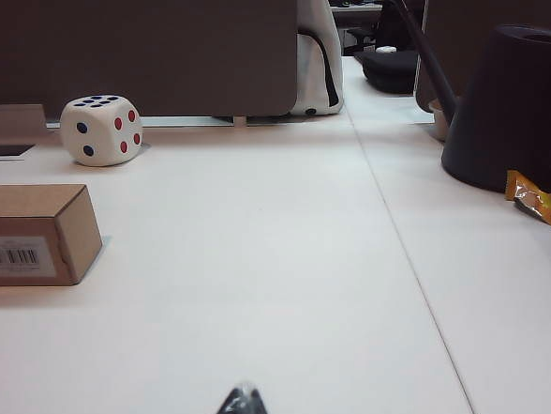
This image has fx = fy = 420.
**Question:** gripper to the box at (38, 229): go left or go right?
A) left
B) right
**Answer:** A

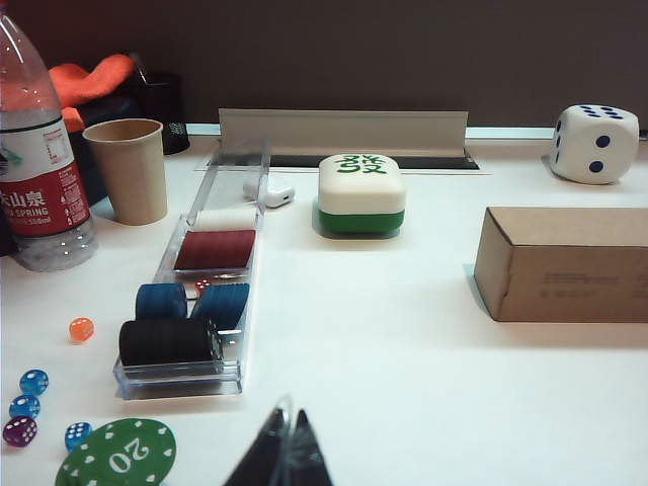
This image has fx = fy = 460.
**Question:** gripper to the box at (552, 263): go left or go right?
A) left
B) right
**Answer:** B

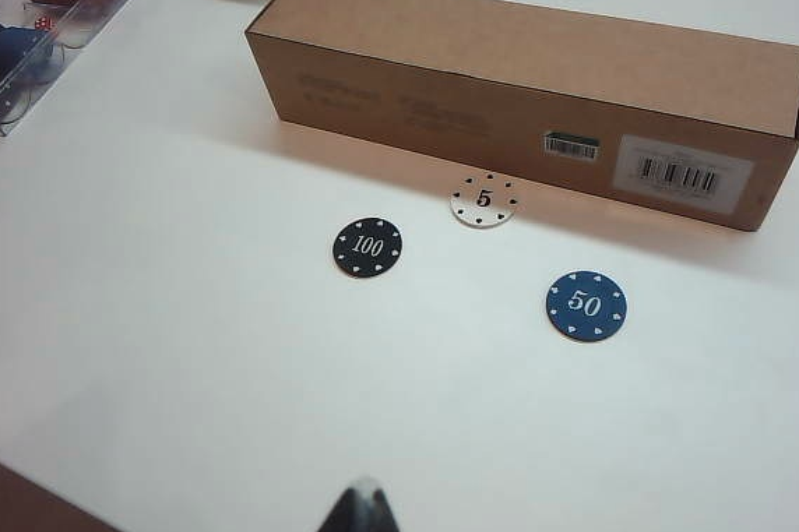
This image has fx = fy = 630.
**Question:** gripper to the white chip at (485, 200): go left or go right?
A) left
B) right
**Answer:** B

